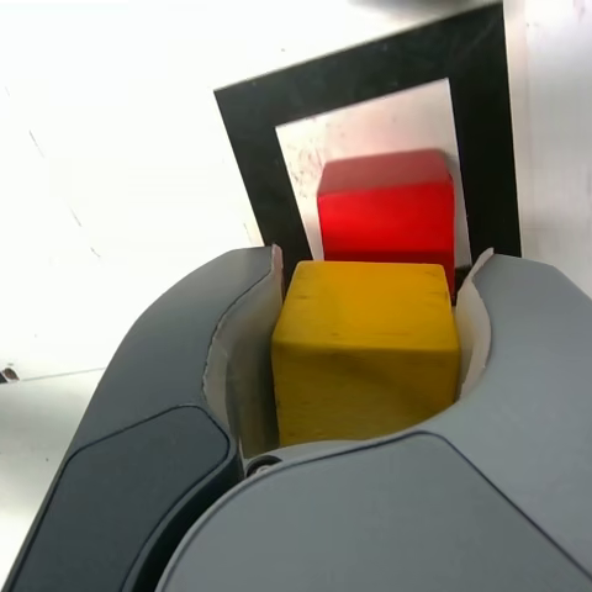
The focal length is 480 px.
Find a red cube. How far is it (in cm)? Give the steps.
Position in the image: (385, 218)
Endpoints: (318, 220), (455, 220)
Apparent size = 455 - 318 = 137 px
True size ~ 4.0 cm
Distance from the camera = focal length * true size / apparent size = 480 * 4.0 / 137 = 14.0 cm
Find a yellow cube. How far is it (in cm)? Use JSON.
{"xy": [365, 349], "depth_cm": 10.4}
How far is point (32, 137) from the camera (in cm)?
19.2
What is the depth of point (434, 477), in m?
0.057
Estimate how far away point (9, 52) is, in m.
0.177
